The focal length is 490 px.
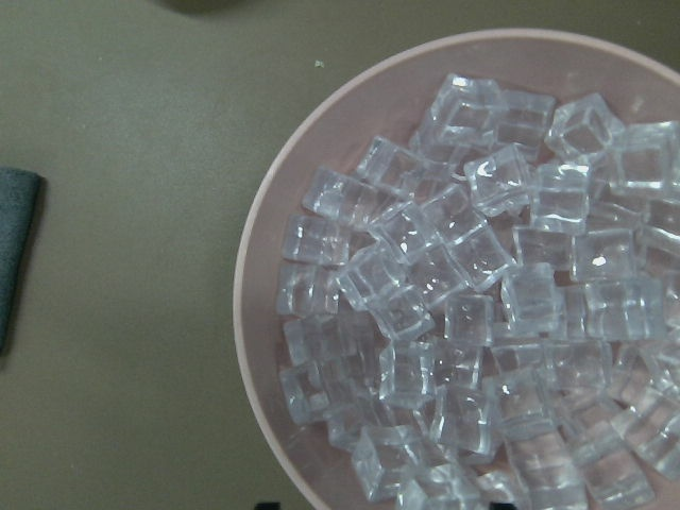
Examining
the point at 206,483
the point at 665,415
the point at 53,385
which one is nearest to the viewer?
the point at 665,415

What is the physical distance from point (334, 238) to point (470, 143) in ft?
0.237

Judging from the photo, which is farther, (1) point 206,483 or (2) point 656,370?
(1) point 206,483

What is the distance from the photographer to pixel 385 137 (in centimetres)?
21.7

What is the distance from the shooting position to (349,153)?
21.3cm

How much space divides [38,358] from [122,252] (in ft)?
0.270

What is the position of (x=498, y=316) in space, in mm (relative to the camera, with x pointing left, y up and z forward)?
(-71, -28, 221)

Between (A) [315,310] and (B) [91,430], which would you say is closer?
(A) [315,310]

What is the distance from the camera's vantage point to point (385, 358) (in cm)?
21.8

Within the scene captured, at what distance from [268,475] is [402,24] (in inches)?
10.69

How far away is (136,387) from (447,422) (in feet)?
0.598

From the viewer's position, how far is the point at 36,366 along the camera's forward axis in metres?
0.299

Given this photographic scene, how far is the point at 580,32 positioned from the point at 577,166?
12.1 cm

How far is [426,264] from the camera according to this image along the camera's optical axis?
22.3 centimetres

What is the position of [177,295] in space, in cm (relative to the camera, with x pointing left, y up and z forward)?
(9.7, -2.5, 29.2)

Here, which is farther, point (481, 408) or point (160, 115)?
point (160, 115)

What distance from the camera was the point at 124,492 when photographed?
27.9 cm

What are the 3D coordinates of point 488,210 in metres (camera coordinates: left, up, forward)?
(-0.066, 0.019, 0.220)

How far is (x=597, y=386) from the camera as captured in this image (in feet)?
0.675

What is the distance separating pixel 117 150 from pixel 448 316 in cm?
23.1

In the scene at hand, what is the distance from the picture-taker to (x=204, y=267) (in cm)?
29.2

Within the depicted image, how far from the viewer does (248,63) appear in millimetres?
307

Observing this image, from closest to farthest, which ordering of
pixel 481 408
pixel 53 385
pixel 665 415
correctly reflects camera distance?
pixel 665 415, pixel 481 408, pixel 53 385
